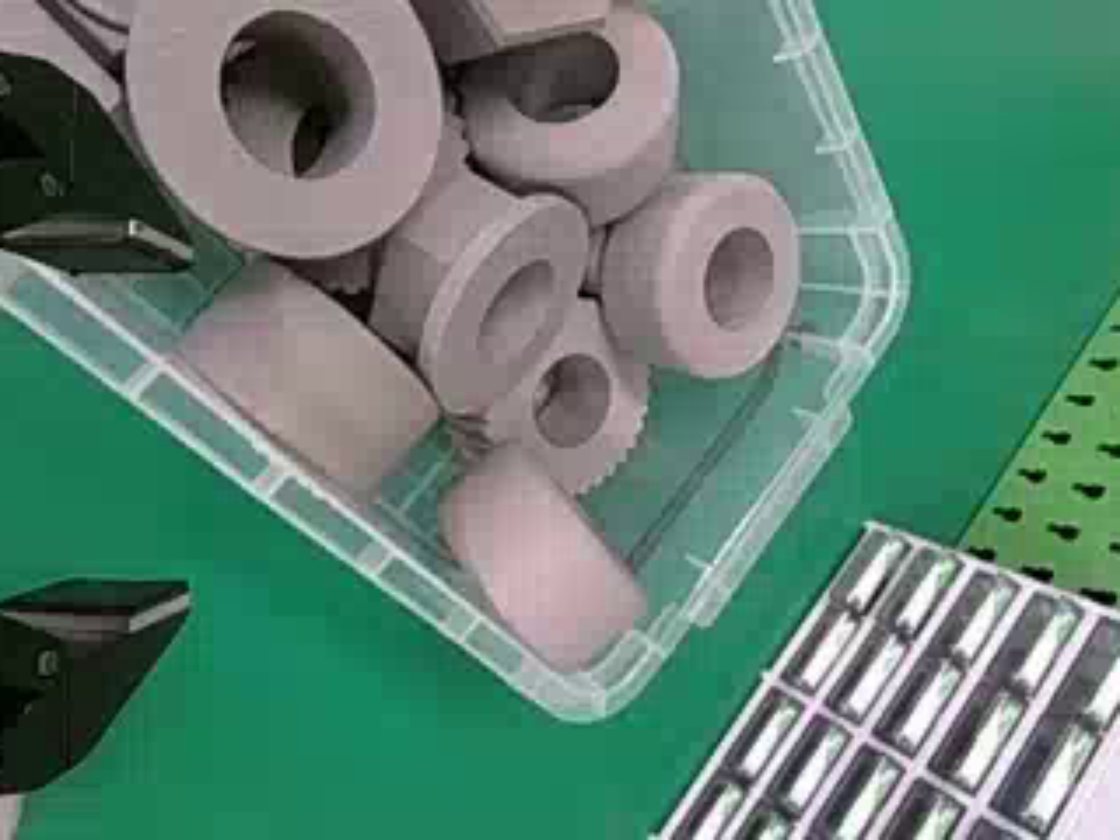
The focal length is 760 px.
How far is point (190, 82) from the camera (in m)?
0.224
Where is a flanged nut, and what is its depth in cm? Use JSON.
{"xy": [565, 99], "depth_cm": 36.7}
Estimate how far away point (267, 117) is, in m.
0.281
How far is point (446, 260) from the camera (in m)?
0.281
